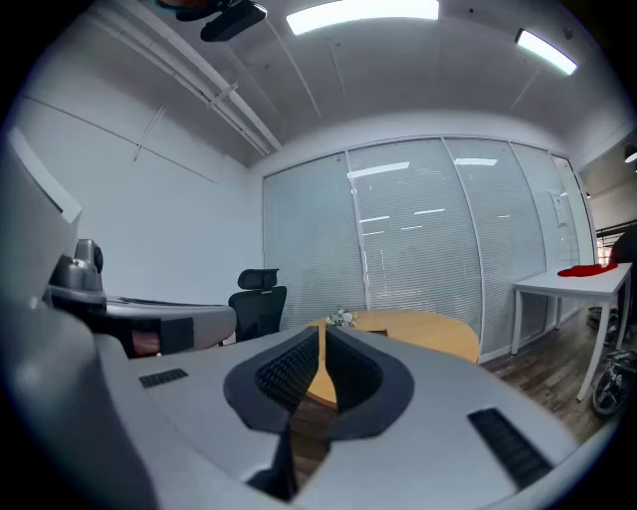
### Which is nearest the camera out of the round table seen at (434, 329) and the black office chair seen at (257, 300)?
the round table

### What is the distance between the camera and the surface at (186, 222)? Use mm. A rough figure will do.
1011 mm

### dist the black office chair seen at (257, 300) to the round table seen at (434, 329)? Use mm. A rough figure will do.
1091 mm

